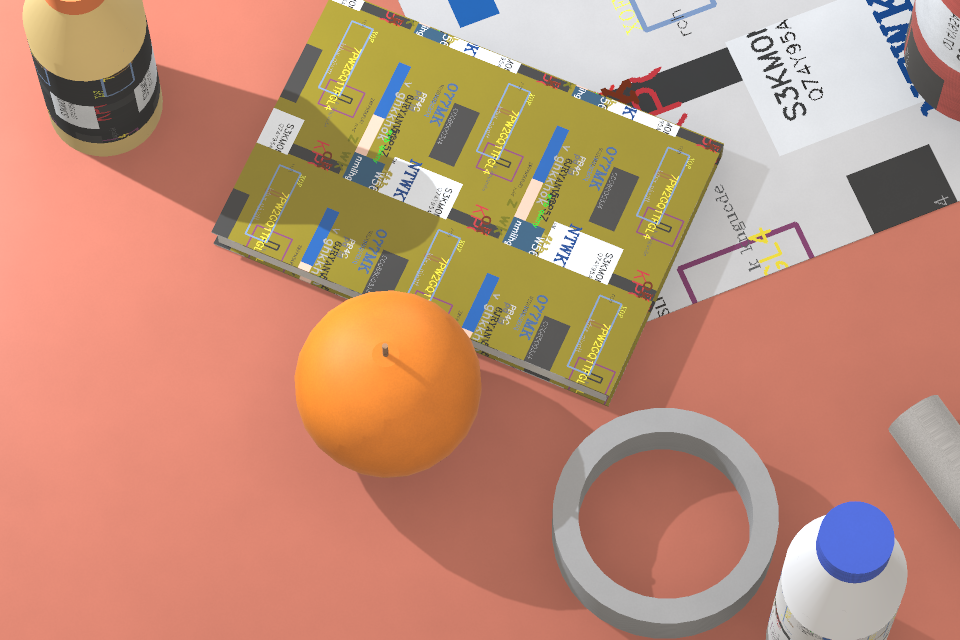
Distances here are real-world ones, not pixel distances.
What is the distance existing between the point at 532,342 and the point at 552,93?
4.79 inches

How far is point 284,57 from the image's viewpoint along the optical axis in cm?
163.3

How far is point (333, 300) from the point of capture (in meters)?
1.590

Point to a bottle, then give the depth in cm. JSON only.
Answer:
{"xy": [840, 578], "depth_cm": 139.6}

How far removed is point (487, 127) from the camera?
5.260ft

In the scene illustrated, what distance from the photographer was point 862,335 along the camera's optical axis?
1.583m

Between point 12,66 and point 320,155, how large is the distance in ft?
0.505

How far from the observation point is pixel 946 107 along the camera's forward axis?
1.606 m

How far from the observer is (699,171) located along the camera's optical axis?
159.5 centimetres

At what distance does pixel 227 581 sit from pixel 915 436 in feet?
1.009

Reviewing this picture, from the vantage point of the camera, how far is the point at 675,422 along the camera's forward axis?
5.062 feet

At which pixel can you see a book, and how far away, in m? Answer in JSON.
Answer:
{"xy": [471, 193], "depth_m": 1.592}

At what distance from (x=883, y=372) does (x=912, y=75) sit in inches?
5.58

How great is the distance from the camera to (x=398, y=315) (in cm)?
151.1

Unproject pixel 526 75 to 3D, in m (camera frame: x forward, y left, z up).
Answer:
(1.612, -0.021, 0.112)

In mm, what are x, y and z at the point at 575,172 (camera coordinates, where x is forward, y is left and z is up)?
(1595, -43, 67)
